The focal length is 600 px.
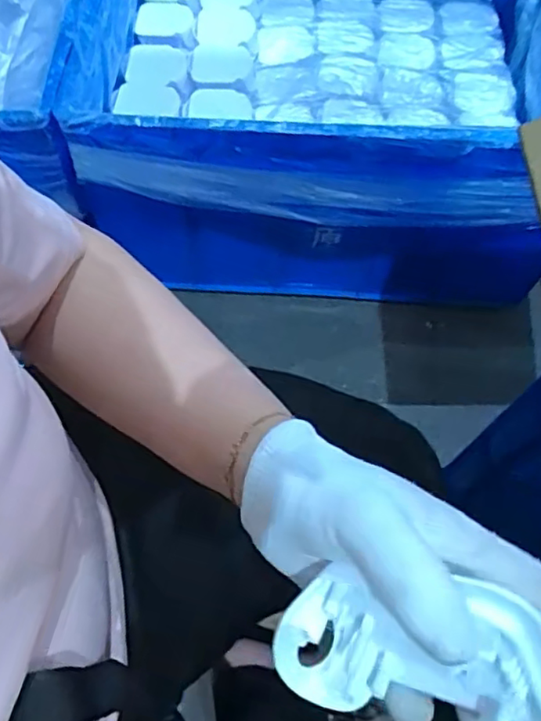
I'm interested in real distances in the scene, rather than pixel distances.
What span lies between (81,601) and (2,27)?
99.9cm

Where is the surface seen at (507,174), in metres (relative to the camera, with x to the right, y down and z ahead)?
(0.280, -0.224, 0.722)

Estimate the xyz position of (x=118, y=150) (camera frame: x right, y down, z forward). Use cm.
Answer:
(-19.4, -26.6, 72.7)

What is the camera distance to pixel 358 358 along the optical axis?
101.6 centimetres

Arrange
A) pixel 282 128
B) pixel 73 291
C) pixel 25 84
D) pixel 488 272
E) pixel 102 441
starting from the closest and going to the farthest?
pixel 73 291
pixel 102 441
pixel 282 128
pixel 25 84
pixel 488 272

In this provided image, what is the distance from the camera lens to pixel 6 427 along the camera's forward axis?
9.78 inches

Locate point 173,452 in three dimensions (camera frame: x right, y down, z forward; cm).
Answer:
(-5.5, 5.0, 32.9)

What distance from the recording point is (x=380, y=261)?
3.083 feet

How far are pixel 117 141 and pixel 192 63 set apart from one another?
0.293m

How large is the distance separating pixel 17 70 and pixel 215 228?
1.179 ft

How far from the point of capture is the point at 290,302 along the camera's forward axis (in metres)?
1.038

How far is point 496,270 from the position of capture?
0.927 m

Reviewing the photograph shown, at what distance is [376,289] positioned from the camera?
1014 millimetres

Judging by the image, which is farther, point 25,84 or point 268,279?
point 268,279

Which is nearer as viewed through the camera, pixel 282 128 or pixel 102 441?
pixel 102 441

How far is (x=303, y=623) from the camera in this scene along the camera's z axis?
251 mm

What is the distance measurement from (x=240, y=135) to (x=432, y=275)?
1.318 feet

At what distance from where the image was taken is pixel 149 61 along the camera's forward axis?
906mm

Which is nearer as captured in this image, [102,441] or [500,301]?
[102,441]

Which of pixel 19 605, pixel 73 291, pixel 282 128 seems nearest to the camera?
pixel 19 605

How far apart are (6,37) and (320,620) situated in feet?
3.455

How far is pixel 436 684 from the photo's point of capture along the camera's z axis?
27.0 centimetres
